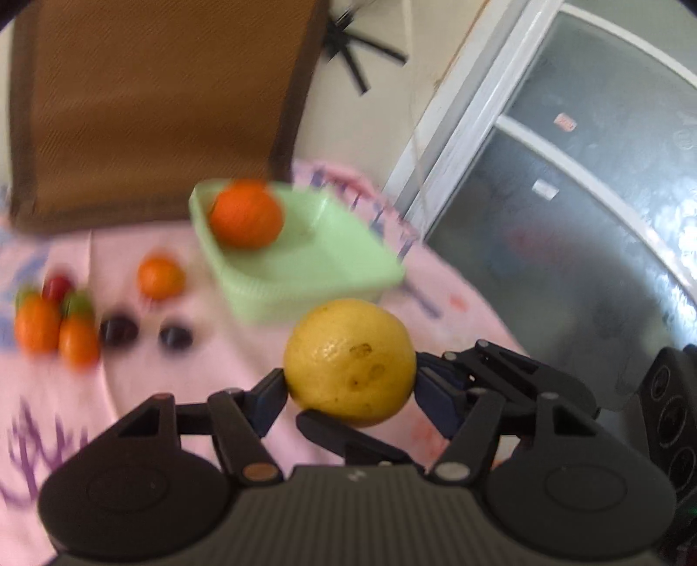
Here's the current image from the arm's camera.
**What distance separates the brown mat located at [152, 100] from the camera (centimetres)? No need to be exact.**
About 25 cm.

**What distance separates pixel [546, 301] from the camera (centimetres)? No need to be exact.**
About 45 cm.

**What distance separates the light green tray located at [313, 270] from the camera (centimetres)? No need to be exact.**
About 33 cm.

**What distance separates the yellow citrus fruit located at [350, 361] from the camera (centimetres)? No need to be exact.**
About 12 cm.

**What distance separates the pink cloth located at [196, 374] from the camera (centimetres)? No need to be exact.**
About 19 cm.

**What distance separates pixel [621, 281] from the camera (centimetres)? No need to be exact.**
About 35 cm.

